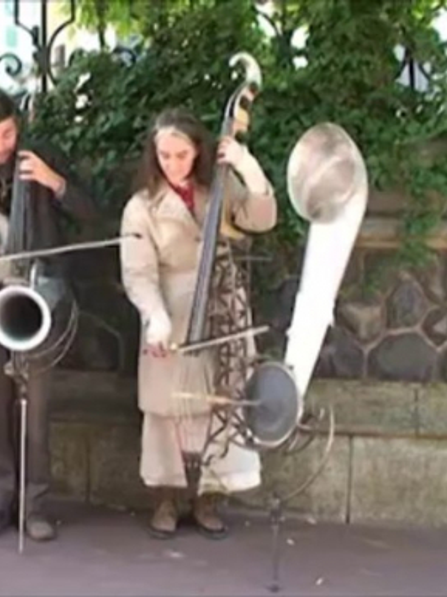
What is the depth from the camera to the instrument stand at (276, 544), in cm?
409.8
